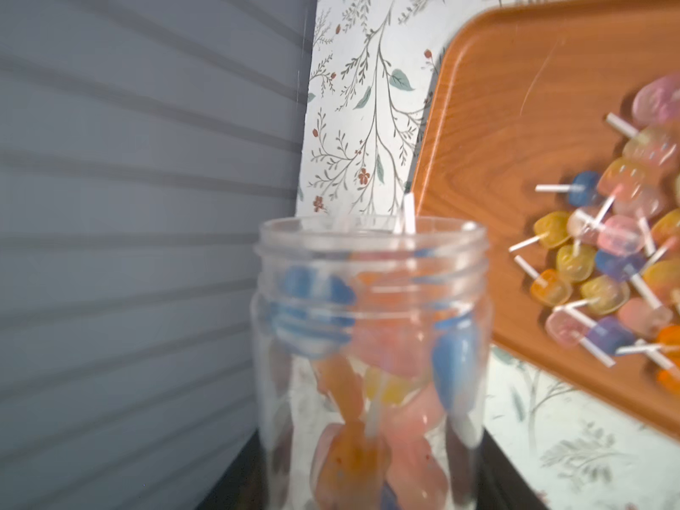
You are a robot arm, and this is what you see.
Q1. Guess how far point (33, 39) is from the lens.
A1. 213mm

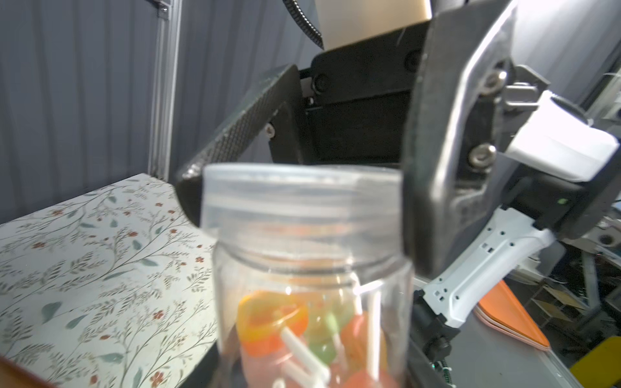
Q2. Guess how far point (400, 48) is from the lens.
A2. 79mm

